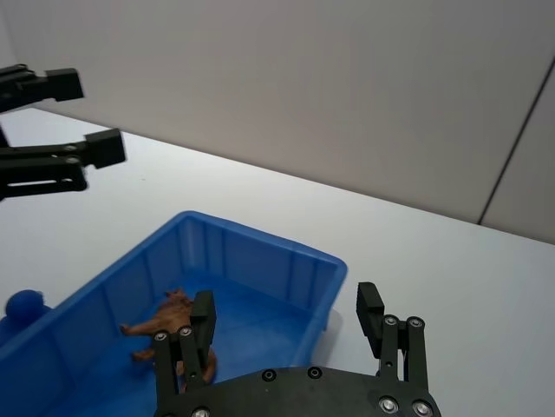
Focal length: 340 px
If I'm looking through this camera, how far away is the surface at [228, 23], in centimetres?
51.5 centimetres
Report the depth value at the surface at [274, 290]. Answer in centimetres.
35.2 centimetres
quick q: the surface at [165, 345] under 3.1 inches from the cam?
nope
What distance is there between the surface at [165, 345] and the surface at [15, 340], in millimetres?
158 millimetres
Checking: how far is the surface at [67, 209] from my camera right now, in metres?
0.465 metres
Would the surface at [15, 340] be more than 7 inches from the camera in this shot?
yep
